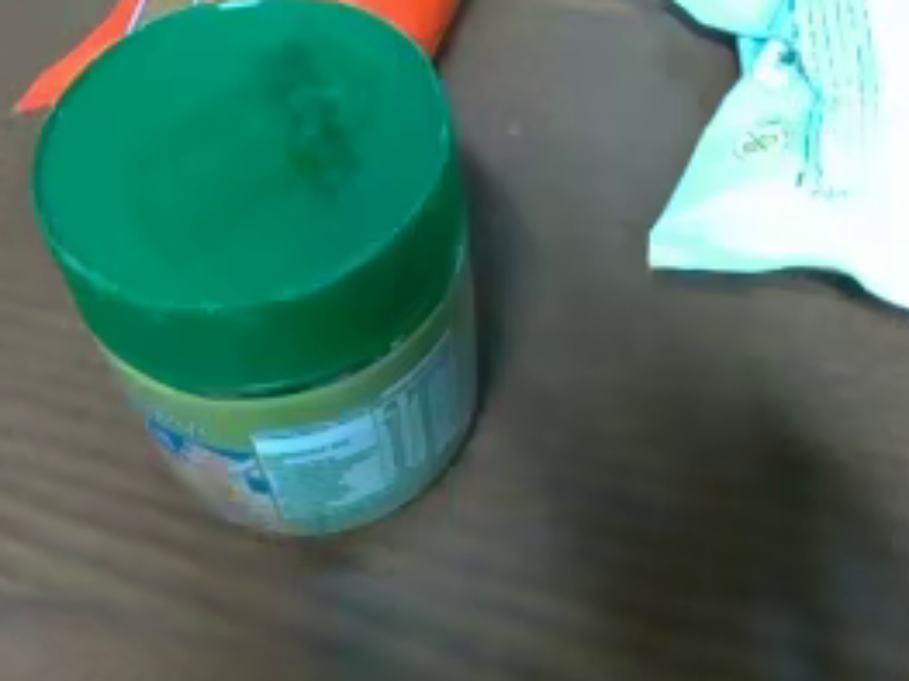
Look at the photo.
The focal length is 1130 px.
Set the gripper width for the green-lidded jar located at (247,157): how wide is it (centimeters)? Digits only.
5.9
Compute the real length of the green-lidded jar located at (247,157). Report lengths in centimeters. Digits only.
9.7
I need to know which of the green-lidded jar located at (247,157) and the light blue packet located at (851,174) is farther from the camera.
light blue packet
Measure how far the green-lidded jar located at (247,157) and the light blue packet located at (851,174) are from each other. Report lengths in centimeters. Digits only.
12.2
